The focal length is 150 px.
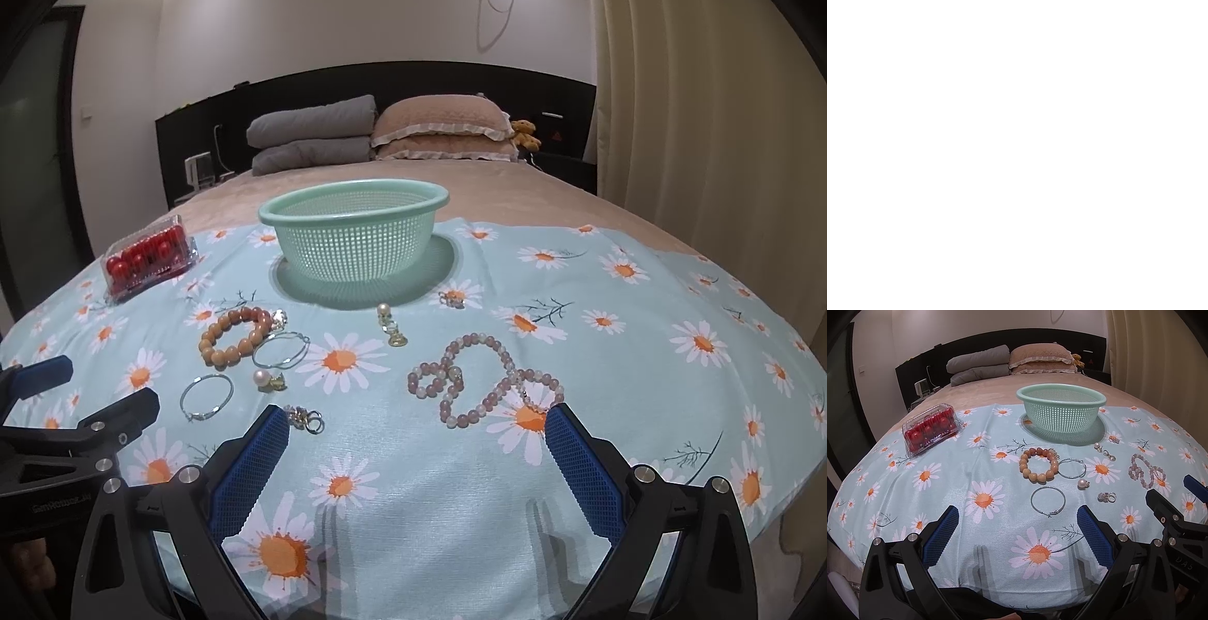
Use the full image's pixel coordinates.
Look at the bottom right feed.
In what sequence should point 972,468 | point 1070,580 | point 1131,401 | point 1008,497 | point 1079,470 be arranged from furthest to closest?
point 1131,401 → point 972,468 → point 1079,470 → point 1008,497 → point 1070,580

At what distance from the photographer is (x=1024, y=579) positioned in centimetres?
11.9

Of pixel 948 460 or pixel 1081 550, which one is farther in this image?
pixel 948 460

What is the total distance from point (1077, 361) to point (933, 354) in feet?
6.050

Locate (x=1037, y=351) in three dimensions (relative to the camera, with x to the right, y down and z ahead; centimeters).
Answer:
(20.1, -112.6, 113.2)

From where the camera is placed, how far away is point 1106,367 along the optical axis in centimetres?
136.1

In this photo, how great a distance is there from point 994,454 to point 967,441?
91 mm

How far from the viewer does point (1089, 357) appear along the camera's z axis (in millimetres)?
1381

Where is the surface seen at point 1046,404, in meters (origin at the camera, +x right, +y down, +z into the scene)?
(0.050, -0.105, 0.235)

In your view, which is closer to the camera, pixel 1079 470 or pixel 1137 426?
pixel 1079 470

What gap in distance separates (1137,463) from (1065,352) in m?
1.512

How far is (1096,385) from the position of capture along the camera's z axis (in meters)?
0.686

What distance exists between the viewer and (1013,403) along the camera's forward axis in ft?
1.503

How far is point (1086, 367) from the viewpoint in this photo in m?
1.468

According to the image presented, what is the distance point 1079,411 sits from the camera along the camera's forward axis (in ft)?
0.761

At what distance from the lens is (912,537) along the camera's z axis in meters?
0.061

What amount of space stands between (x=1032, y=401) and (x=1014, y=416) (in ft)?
0.437
